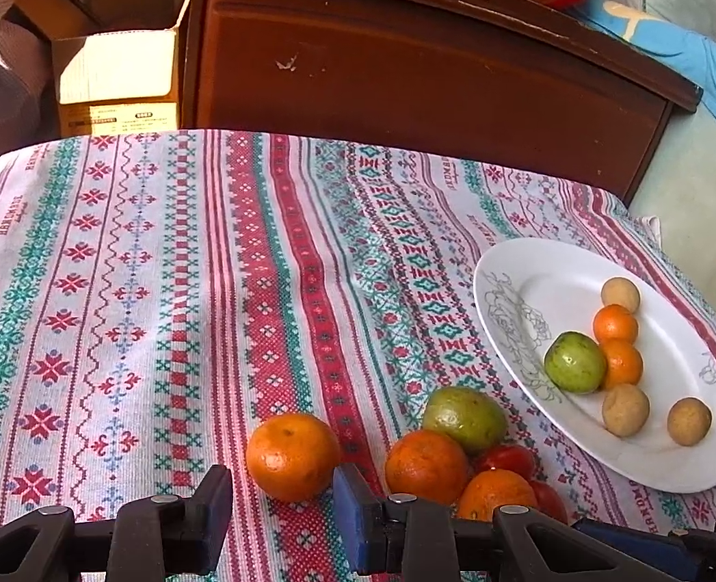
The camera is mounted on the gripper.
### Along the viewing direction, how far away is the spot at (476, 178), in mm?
about 420 mm

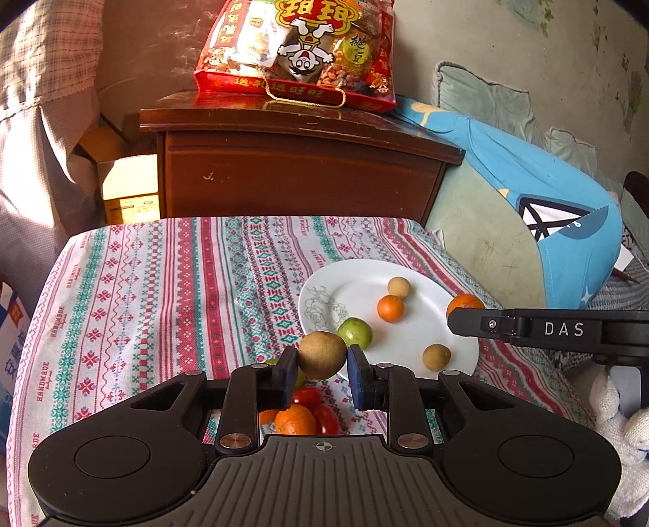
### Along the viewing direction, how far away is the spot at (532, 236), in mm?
about 339 mm

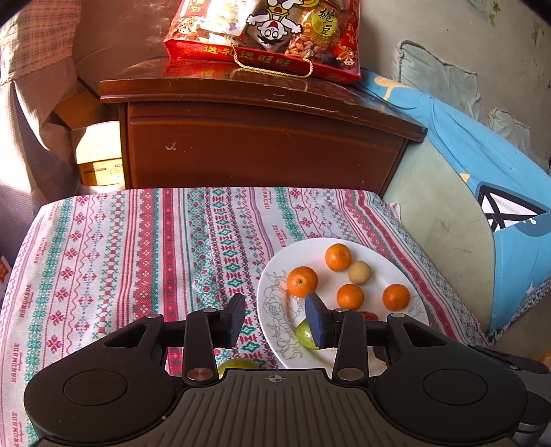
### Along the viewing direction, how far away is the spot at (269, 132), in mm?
about 327 mm

